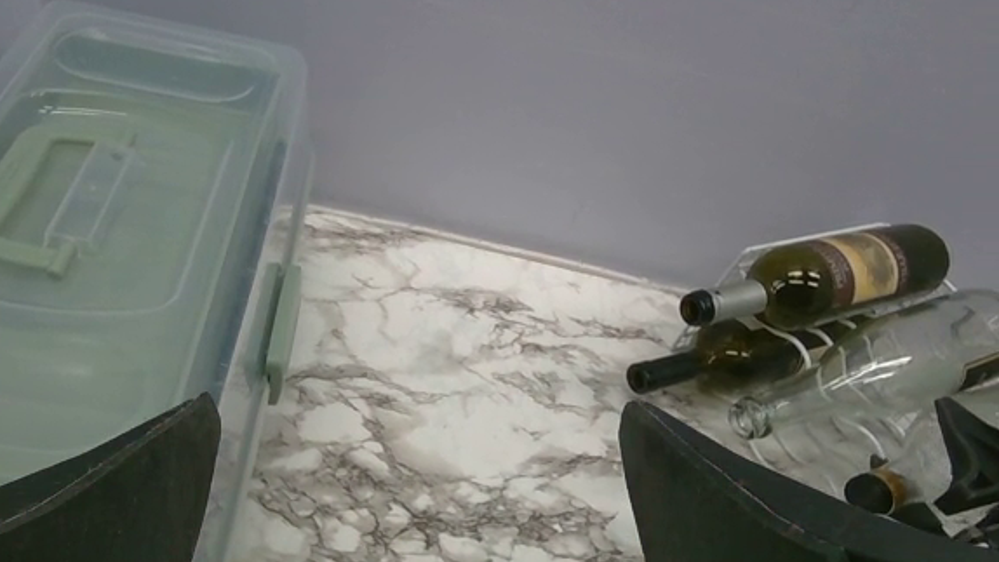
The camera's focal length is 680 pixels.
- lateral gap from the fingertips to the black cap near <867, 491>: Right: 28.6 centimetres.
- end effector approach distance the black cap near <867, 491>: 12.6 centimetres.
